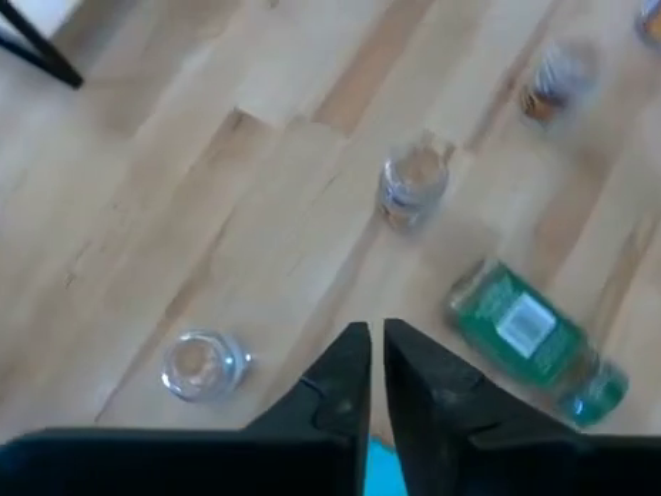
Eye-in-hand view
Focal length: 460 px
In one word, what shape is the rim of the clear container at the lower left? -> round
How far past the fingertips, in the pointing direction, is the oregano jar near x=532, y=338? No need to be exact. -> That'd be 136 millimetres.
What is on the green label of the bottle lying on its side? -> a white barcode patch
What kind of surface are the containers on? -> They are on a light brown wood-plank surface.
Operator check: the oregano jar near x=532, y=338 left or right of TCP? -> The answer is right.
